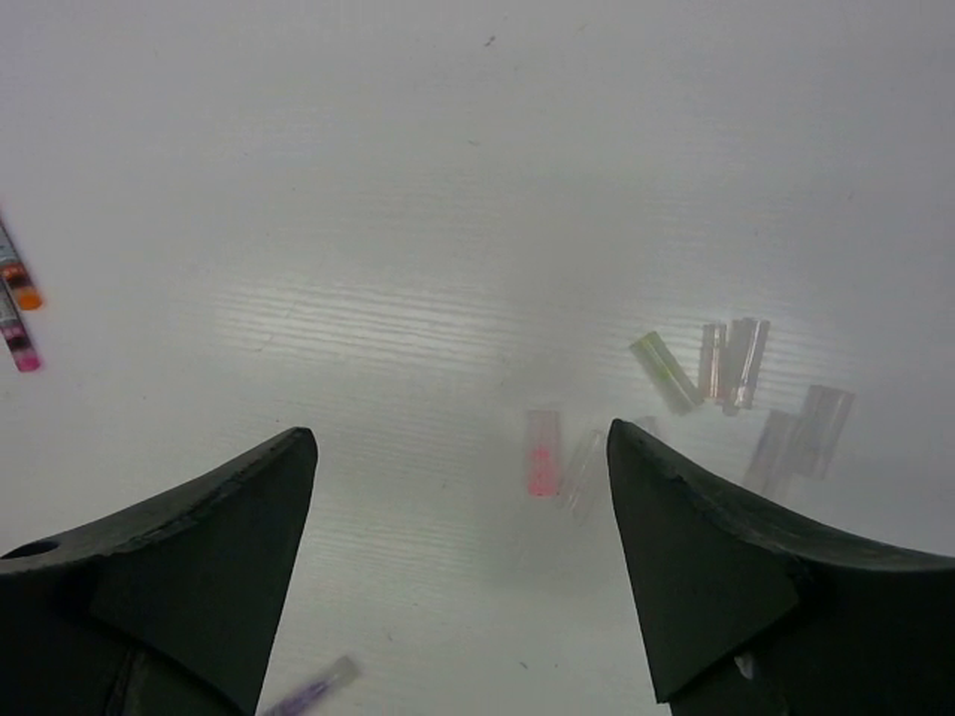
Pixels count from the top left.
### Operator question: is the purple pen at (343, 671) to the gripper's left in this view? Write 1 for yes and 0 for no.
1

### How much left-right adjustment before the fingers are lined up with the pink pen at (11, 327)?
253 millimetres to the left.

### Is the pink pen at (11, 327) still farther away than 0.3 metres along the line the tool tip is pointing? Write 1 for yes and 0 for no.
0

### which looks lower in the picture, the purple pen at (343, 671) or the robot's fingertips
The purple pen at (343, 671).

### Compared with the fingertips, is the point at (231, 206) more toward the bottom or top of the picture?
Top.

